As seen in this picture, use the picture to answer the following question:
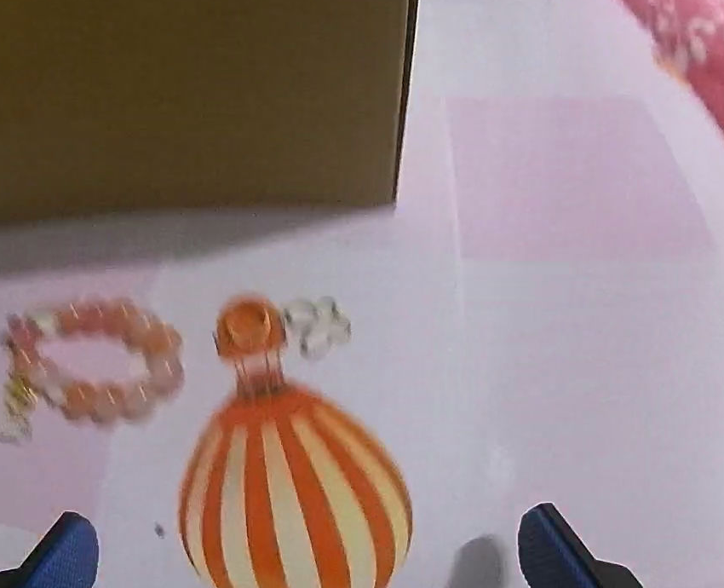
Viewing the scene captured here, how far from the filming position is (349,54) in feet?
0.41

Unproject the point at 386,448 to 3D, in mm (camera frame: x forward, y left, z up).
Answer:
(131, -7, -40)

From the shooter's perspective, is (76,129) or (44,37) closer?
(44,37)

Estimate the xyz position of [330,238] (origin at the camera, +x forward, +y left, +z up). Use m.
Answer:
(0.170, 0.010, 0.018)

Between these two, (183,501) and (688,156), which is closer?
(183,501)

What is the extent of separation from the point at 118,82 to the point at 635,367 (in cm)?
17.0

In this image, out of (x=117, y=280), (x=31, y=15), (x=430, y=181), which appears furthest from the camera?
(x=430, y=181)

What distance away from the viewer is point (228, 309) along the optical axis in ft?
0.50

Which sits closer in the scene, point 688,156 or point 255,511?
point 255,511

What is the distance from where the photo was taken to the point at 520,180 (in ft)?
0.62

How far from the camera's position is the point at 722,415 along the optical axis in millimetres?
132

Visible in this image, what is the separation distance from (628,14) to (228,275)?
1.019ft

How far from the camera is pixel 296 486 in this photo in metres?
0.12

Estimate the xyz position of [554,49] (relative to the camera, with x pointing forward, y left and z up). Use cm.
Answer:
(24.5, -10.3, 13.3)

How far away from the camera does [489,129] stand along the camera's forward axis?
0.20 meters

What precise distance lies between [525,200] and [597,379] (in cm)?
7.1

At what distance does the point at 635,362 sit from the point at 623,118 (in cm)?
12.5

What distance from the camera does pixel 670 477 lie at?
0.407 ft

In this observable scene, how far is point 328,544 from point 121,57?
0.448 feet

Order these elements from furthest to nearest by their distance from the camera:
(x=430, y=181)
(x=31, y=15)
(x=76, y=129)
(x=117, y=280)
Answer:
(x=430, y=181)
(x=117, y=280)
(x=76, y=129)
(x=31, y=15)

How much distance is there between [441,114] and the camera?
0.688 feet

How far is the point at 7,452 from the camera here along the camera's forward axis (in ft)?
0.41

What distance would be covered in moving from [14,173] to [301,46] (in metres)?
0.11
